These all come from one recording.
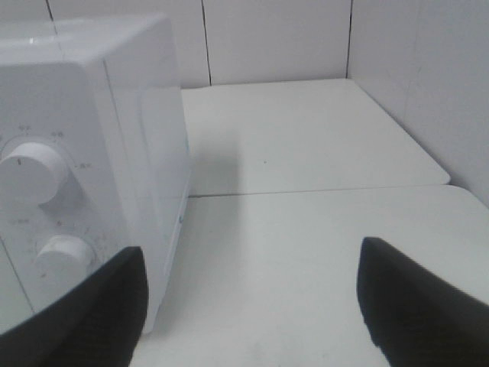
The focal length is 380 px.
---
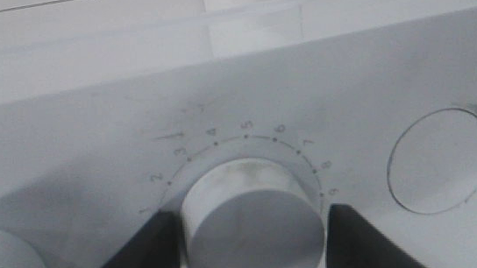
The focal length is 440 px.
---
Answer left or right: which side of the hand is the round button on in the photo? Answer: right
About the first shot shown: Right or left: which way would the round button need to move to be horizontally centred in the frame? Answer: right
